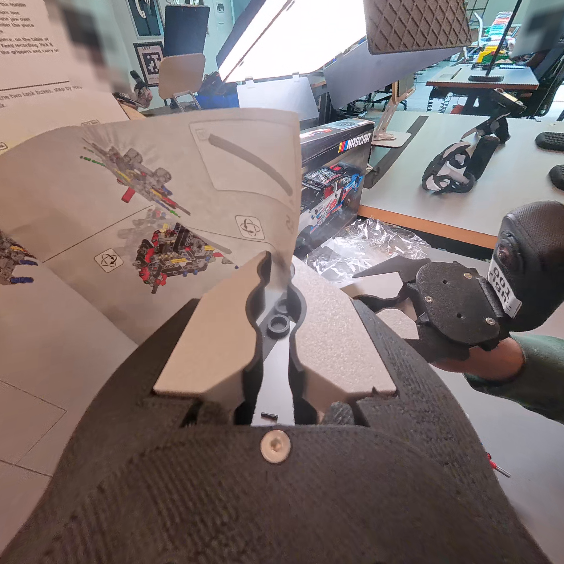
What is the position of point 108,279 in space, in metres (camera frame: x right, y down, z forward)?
(-0.133, -0.002, 0.188)

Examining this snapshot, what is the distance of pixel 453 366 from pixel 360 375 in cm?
20.6

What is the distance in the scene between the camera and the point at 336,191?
0.546m

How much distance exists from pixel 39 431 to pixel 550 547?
1.614ft

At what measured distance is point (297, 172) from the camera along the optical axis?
10.5 cm

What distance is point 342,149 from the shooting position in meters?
0.490

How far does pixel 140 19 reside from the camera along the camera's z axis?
3.358m

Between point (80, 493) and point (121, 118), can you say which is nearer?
point (80, 493)

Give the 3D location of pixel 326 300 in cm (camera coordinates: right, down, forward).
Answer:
(1.7, 0.7, 9.6)

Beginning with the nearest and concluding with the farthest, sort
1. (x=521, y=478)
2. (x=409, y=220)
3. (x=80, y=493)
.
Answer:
(x=80, y=493) < (x=521, y=478) < (x=409, y=220)

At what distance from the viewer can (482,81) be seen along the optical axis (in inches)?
79.50

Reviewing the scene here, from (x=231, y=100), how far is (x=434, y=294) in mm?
651

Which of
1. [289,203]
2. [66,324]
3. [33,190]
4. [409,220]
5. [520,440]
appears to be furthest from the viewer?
[409,220]

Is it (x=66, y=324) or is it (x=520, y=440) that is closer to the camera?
(x=66, y=324)

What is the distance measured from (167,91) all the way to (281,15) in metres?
1.706

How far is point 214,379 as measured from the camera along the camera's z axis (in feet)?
0.220

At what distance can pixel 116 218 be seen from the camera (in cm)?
17.4

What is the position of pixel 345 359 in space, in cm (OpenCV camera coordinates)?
(1.9, 2.3, 7.4)

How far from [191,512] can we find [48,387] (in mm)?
203

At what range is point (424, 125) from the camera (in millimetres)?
1208

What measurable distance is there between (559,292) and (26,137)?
1.251 ft

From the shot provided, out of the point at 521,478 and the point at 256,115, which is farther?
the point at 521,478

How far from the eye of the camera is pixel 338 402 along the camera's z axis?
6.3 centimetres
